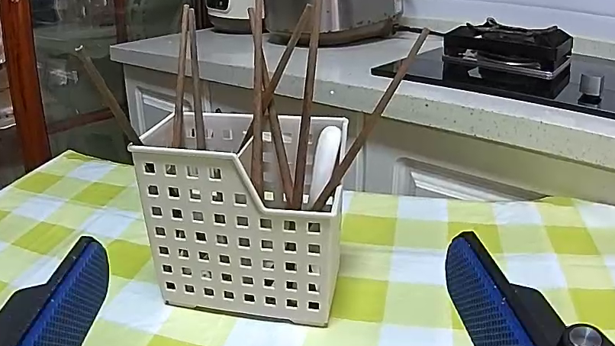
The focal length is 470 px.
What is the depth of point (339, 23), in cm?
98.4
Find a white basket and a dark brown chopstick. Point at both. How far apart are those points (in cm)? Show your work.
White basket: pixel (227, 251), depth ≈ 33.8 cm
Dark brown chopstick: pixel (371, 120), depth ≈ 33.9 cm
Gap across the image ≈ 14.3 cm
Depth gap = 33.9 - 33.8 = 0.1 cm
Straight-line distance = sqrt(gap across the image^2 + depth gap^2) = sqrt(14.3^2 + 0.1^2) = 14.3 cm
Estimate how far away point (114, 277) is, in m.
0.41
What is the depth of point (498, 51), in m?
0.76
